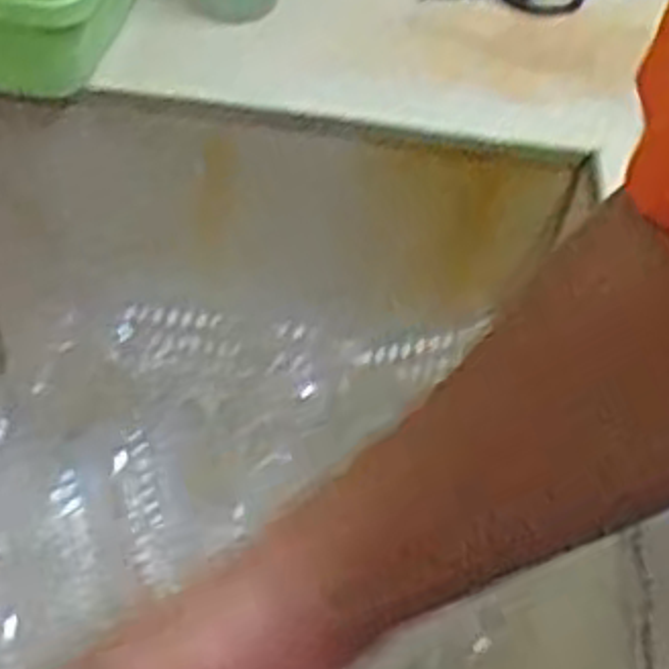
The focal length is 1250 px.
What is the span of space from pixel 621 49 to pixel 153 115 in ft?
0.982

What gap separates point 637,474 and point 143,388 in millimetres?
477

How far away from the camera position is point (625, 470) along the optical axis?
0.460m

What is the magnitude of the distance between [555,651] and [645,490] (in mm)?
202

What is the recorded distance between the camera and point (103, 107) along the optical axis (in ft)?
2.493

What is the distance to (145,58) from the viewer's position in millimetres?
741

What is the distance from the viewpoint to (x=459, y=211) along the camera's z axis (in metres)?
0.789

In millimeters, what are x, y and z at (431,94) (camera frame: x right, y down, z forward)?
(60, -149, 774)

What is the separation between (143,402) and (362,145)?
251 millimetres

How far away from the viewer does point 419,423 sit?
0.459 metres

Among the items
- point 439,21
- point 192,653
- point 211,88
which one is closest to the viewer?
point 192,653

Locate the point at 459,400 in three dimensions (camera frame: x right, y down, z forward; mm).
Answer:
(45, 24, 456)

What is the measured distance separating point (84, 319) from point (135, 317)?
0.115 ft

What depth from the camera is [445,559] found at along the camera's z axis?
46.2 cm

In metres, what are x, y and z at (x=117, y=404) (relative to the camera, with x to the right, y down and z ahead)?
(-0.151, 0.048, 0.870)

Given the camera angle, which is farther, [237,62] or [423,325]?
[423,325]

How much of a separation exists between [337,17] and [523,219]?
0.606 ft

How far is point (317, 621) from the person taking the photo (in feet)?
1.496

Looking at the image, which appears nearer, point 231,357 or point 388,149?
point 388,149

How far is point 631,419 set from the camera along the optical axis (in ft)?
1.493

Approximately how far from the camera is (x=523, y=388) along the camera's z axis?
45.2cm

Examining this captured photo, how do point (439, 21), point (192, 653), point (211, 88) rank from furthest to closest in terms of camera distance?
point (439, 21)
point (211, 88)
point (192, 653)

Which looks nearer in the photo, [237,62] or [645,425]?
[645,425]
